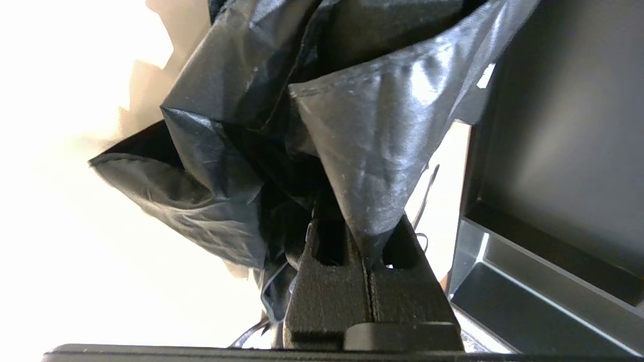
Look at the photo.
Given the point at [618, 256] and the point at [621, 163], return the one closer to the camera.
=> point at [621, 163]
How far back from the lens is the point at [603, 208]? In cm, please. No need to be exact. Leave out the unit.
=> 38
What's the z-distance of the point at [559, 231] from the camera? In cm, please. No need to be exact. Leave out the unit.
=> 44
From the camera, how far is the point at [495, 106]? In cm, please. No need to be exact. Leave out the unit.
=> 40
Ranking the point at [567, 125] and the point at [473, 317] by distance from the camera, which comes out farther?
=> point at [473, 317]
